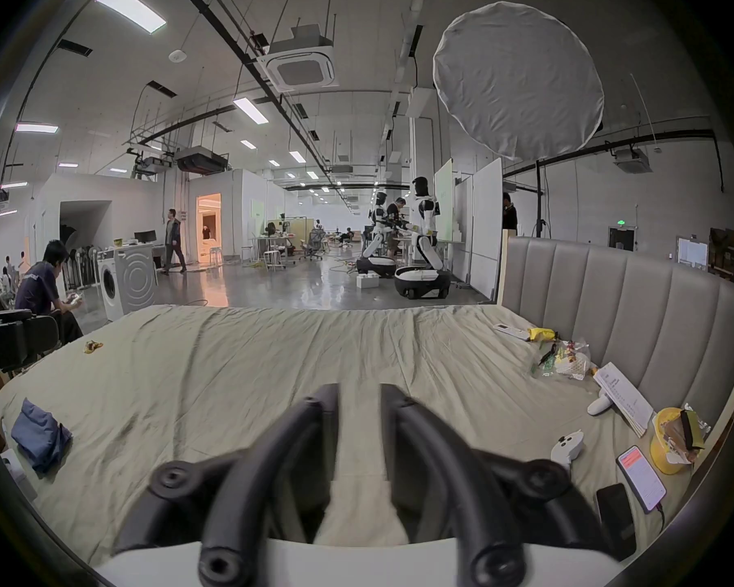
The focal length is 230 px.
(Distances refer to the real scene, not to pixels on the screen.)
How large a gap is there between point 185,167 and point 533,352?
826.1 centimetres

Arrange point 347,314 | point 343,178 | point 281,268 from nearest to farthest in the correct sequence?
point 347,314
point 281,268
point 343,178

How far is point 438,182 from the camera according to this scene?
13.030 feet

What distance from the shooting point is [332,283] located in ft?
12.791

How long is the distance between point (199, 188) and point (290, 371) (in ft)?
26.496

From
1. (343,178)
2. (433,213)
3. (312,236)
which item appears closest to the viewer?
(433,213)

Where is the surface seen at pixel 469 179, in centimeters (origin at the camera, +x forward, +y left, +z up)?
(313.6, -162.1, 179.2)

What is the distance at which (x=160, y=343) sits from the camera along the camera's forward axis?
1.900 feet

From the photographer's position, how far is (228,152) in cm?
567.7

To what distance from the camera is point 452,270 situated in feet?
13.548

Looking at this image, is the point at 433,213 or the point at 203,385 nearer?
the point at 203,385

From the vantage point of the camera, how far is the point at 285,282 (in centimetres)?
401.1

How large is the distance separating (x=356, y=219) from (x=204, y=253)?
195.88 inches

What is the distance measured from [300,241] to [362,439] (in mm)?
6707

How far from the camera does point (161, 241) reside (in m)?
5.222

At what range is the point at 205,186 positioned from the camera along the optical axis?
5657mm

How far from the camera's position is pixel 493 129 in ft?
2.785

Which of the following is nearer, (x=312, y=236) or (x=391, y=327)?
(x=391, y=327)

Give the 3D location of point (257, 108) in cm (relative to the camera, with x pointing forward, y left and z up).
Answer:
(320.0, 211.9, 359.4)

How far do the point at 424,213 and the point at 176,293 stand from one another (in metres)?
4.257

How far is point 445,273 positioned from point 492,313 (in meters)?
1.985

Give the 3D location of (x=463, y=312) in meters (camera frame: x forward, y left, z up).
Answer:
(0.975, -0.433, -0.084)

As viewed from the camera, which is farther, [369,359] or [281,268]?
[281,268]
